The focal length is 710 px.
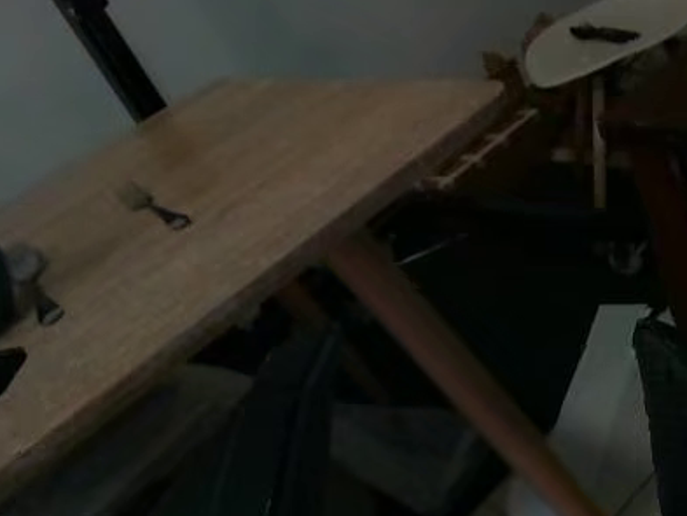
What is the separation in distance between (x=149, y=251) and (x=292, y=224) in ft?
0.495

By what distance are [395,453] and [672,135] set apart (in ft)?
2.514

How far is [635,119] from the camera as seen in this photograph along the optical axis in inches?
16.50

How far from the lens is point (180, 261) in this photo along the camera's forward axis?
1.755 feet

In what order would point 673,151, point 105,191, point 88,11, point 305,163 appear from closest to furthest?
1. point 673,151
2. point 305,163
3. point 105,191
4. point 88,11

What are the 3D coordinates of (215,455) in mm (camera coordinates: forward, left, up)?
(80, 14, -22)

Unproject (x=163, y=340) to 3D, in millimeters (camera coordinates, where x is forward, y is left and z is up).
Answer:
(442, 107, -49)

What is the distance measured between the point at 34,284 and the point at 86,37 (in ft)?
2.491

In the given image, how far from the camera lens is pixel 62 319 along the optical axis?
552 millimetres

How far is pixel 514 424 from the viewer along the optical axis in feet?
2.285

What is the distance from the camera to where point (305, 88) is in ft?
2.579

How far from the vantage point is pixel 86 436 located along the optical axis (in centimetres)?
42.8

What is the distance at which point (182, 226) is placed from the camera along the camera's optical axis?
1.948 feet

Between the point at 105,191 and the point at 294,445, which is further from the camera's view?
the point at 105,191

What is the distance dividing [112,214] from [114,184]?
100 mm

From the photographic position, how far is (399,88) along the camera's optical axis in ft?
2.075

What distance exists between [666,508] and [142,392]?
0.383 metres

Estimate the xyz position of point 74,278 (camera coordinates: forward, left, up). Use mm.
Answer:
(613, 221, -17)

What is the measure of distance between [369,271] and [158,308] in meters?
0.185

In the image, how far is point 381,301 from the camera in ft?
2.025

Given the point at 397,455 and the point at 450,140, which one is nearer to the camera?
the point at 450,140

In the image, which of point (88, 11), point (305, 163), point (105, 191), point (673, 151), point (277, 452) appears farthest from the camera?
point (88, 11)

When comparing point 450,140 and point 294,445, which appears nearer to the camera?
point 294,445
